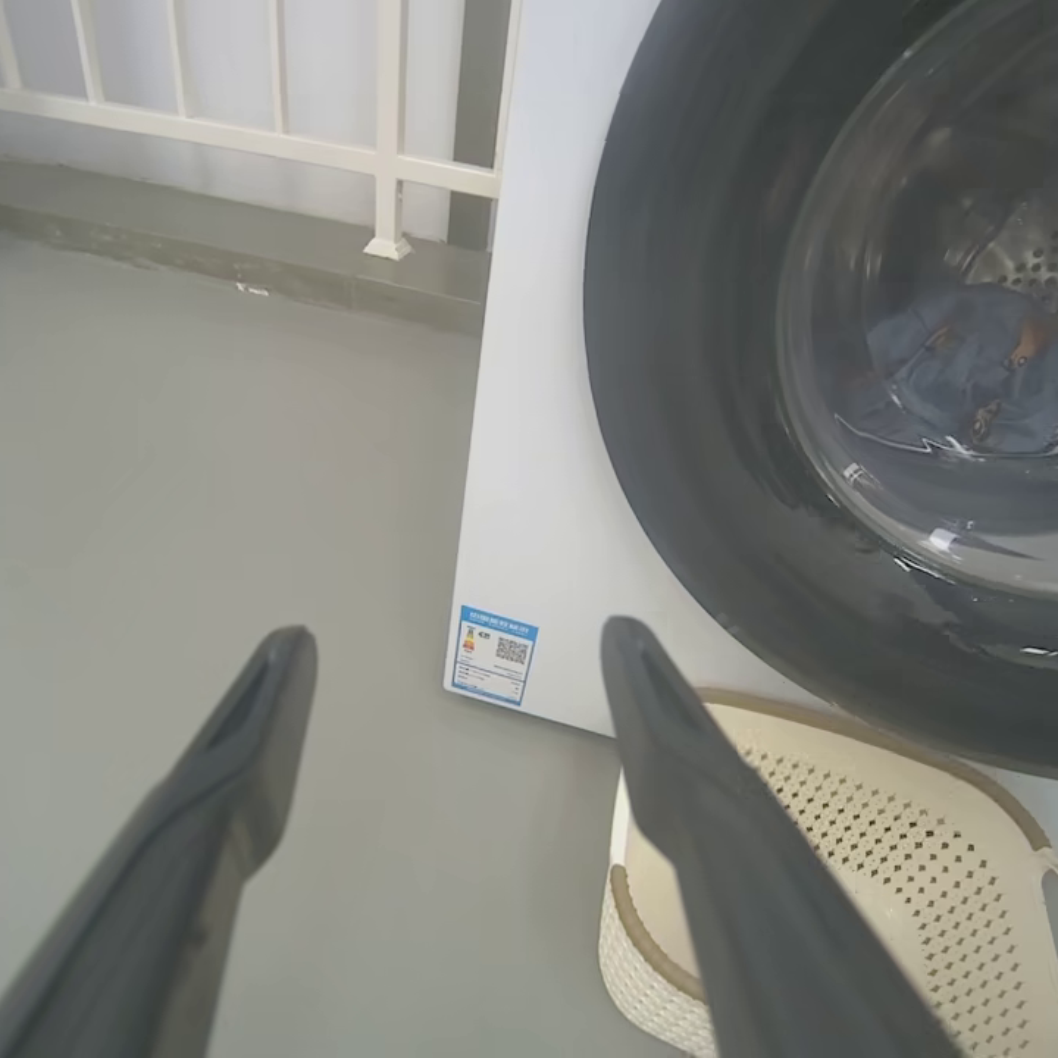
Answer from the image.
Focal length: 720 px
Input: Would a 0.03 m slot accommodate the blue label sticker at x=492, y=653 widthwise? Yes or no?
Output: no
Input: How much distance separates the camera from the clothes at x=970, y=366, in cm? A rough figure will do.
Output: approx. 47 cm
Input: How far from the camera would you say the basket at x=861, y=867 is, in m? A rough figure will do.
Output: approx. 0.53 m
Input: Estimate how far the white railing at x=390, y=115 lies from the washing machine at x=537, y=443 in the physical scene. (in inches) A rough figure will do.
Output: approx. 30 in
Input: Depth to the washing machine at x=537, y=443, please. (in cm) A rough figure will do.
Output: approx. 46 cm
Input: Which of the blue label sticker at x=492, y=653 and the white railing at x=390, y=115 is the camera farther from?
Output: the white railing
